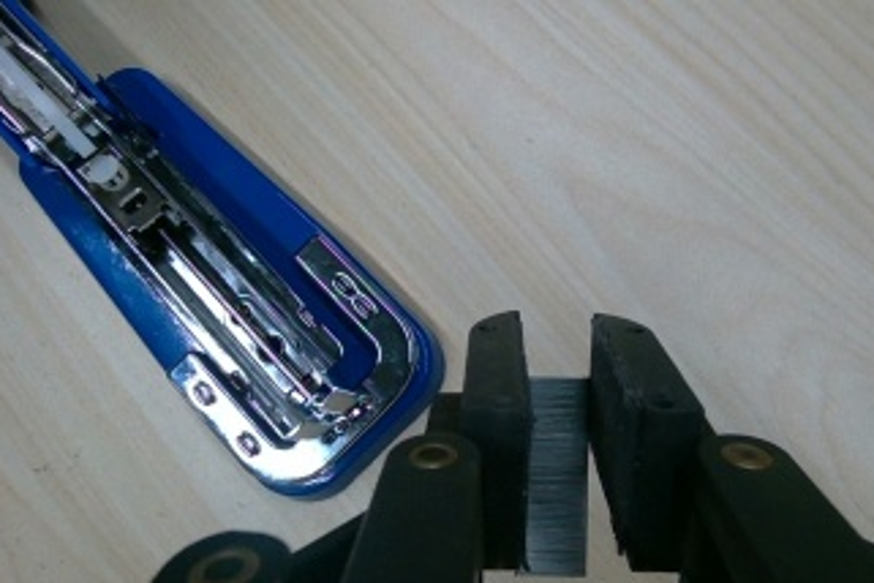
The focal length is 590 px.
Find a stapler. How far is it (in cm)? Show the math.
Location: (292, 347)
Opposite edges: (100, 279), (233, 149)
Apparent size = √((233 - 100)² + (279 - 149)²) = 186 px
True size ≈ 5.0 cm
Depth = focal length × true size / apparent size = 590 × 5.0 / 186 = 15.9 cm
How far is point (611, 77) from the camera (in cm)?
17.5
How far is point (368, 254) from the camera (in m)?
0.169
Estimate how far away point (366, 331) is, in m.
0.148
